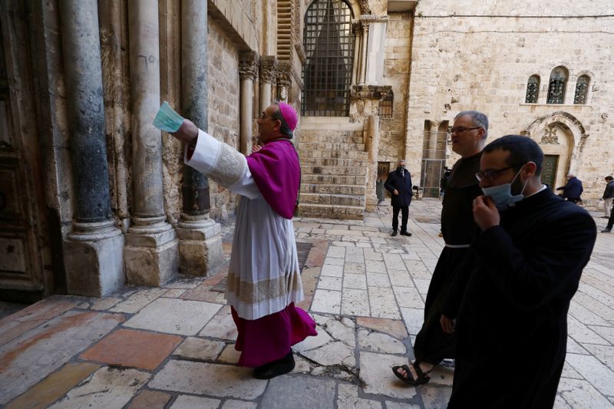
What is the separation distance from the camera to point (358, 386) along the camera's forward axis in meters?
2.01

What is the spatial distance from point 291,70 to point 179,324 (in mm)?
8308

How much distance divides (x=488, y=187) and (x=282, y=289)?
52.6 inches

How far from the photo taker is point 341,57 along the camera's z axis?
45.7 feet

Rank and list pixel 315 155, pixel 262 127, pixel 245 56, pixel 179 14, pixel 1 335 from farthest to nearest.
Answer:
pixel 315 155
pixel 245 56
pixel 179 14
pixel 1 335
pixel 262 127

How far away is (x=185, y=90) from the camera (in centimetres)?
370

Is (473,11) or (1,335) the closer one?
(1,335)

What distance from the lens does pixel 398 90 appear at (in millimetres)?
16328

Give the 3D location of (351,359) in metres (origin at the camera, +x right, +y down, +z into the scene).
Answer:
(0.33, 1.16, 2.28)

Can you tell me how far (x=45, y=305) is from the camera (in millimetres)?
2895

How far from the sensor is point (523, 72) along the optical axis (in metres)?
15.5

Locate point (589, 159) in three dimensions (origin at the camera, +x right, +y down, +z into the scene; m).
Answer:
(14.58, -2.34, 15.75)

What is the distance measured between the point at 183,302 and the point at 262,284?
153 centimetres

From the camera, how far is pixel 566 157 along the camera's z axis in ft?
52.6

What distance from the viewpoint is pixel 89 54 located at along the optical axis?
290 cm

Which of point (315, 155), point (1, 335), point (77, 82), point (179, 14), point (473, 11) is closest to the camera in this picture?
point (1, 335)

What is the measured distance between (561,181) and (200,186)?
19.2m

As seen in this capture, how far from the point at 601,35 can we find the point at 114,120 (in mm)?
21574

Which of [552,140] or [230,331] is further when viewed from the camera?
[552,140]

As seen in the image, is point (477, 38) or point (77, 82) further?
point (477, 38)

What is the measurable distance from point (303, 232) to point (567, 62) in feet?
57.9

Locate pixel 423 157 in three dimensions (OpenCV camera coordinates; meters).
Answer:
(6.28, -2.53, 16.48)

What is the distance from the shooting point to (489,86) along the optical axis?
15688 mm
